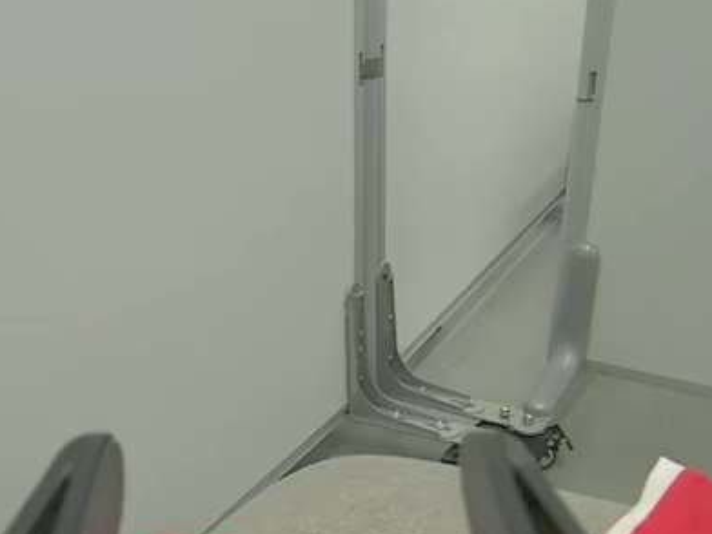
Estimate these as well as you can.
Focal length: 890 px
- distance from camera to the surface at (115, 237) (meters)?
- Approx. 0.718 meters.
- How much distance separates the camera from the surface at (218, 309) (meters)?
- Approx. 0.857 meters.
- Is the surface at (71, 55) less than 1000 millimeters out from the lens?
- Yes.
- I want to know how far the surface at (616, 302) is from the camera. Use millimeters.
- Approx. 1150 millimeters.
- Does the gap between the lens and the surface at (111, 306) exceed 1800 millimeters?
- No.
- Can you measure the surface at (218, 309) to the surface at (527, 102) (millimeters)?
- Approx. 802 millimeters.
